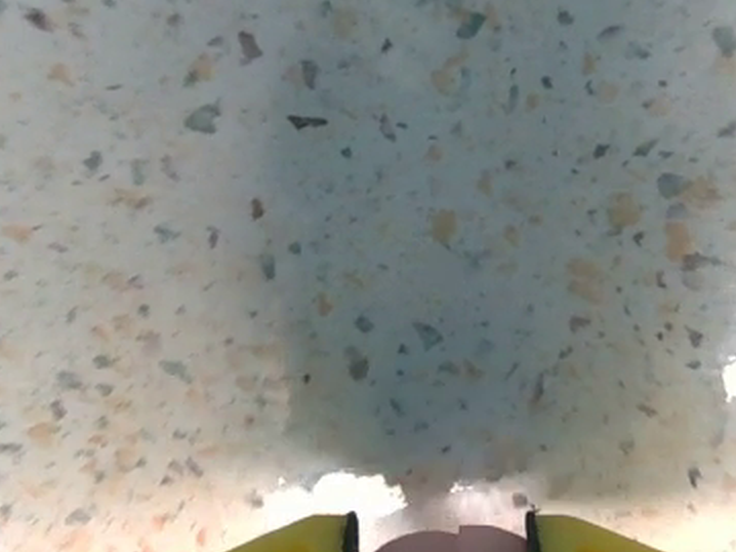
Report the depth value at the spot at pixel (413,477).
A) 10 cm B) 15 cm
A

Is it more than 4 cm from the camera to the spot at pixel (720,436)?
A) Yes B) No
A

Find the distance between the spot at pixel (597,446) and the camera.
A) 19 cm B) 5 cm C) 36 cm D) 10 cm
D

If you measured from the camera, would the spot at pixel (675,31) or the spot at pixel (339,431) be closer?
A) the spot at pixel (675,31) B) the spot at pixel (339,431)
A

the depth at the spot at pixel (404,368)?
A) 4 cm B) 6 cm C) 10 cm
C

